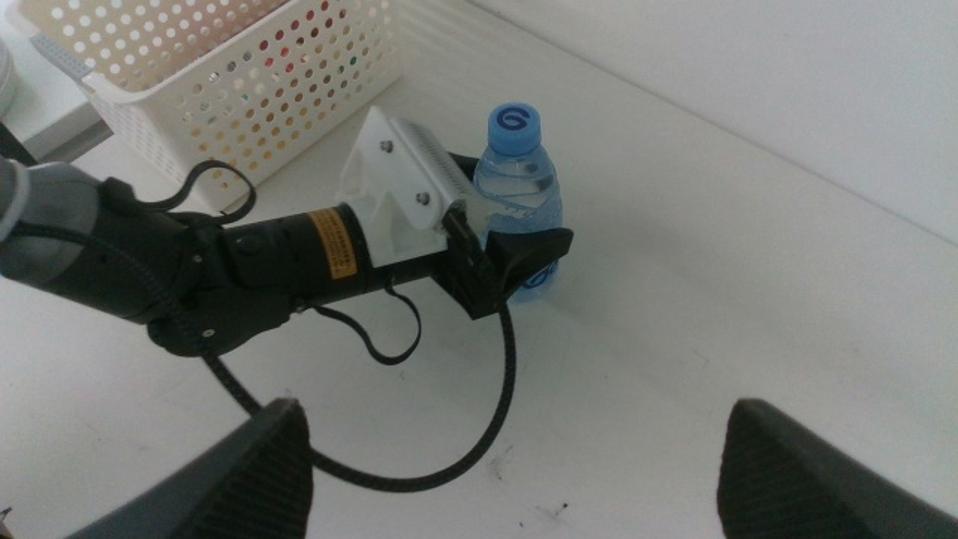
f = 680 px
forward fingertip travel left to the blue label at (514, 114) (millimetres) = 309
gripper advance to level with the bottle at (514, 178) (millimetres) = 319
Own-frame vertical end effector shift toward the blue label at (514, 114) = up
